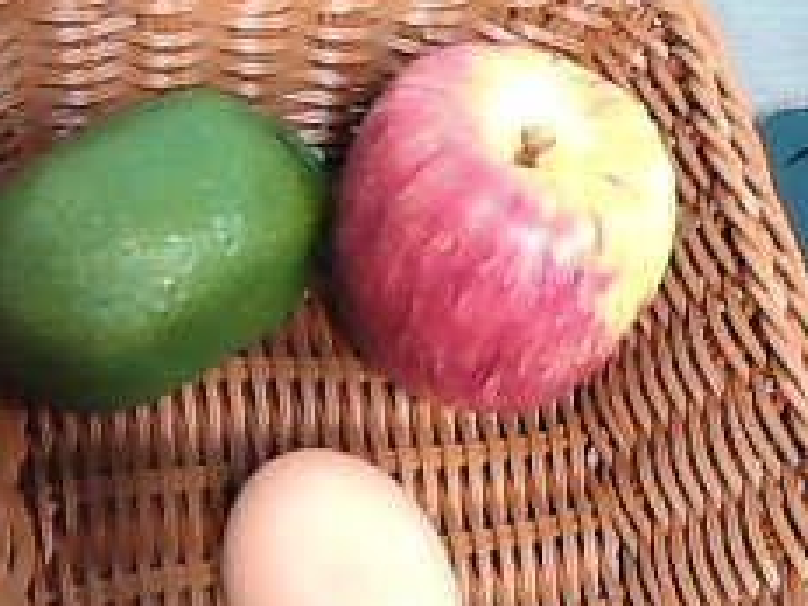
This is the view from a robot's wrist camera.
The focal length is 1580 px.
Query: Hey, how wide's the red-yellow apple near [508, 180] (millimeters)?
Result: 67 mm.
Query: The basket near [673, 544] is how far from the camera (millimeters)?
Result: 349 mm.
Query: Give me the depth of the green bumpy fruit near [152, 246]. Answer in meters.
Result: 0.302 m.
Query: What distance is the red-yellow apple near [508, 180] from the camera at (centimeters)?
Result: 30.8 cm.
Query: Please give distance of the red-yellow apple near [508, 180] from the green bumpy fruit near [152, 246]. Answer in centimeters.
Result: 7.0 cm.
